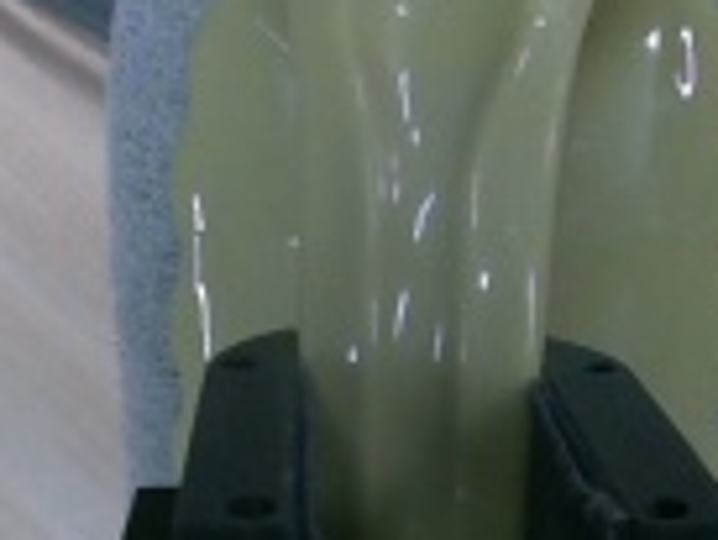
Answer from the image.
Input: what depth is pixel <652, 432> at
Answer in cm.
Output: 8.9 cm
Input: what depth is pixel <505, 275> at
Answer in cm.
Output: 9.8 cm
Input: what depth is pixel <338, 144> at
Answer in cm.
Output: 10.2 cm
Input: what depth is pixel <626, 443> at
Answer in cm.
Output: 8.7 cm
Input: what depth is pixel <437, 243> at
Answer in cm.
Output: 9.9 cm
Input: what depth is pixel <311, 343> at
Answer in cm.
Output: 10.3 cm
